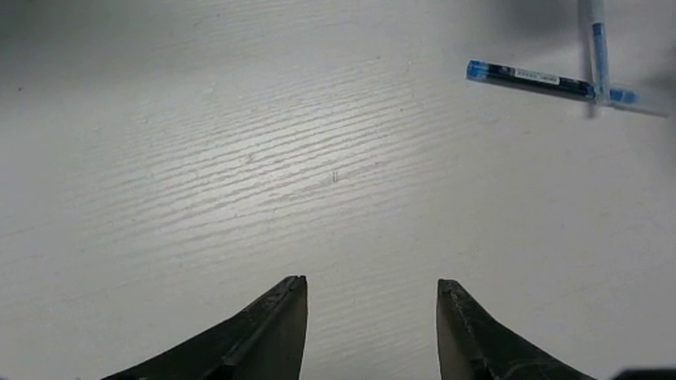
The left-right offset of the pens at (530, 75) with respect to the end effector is 9.2 cm right.
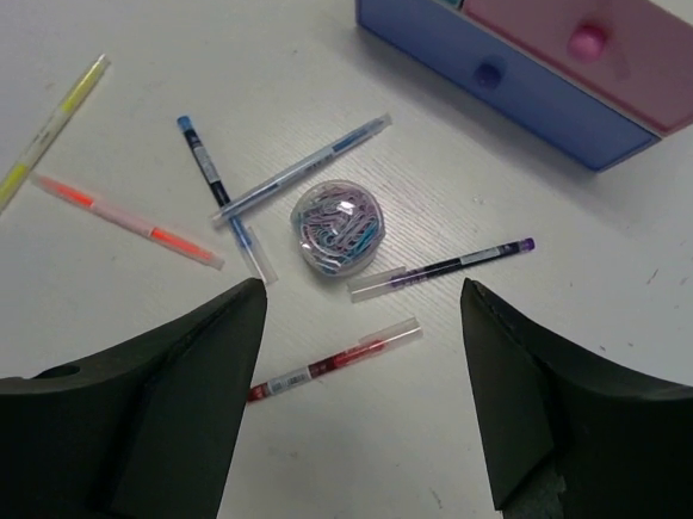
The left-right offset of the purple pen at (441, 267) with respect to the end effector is 4.9 cm right.
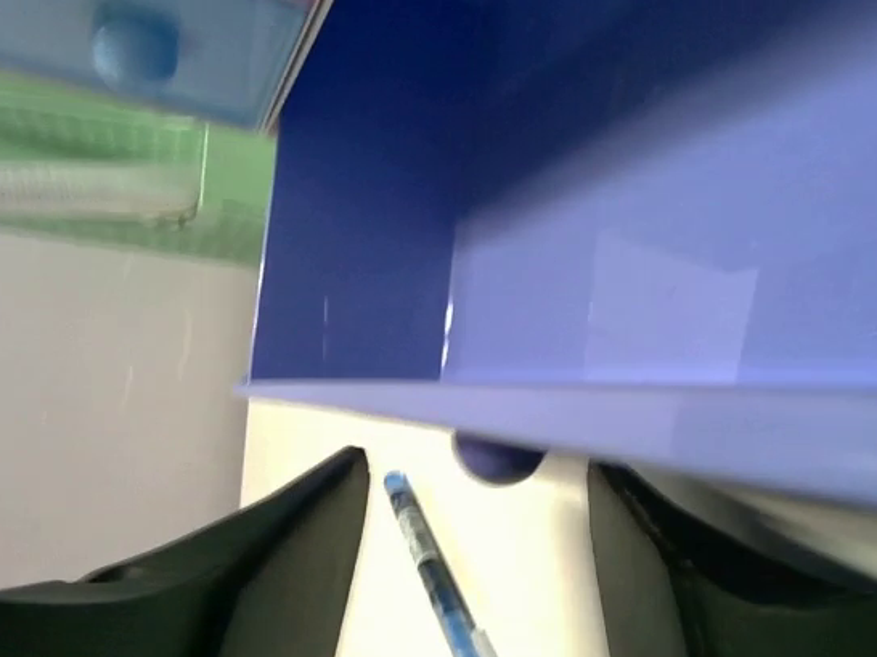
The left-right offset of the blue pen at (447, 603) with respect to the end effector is 1.5 cm left.
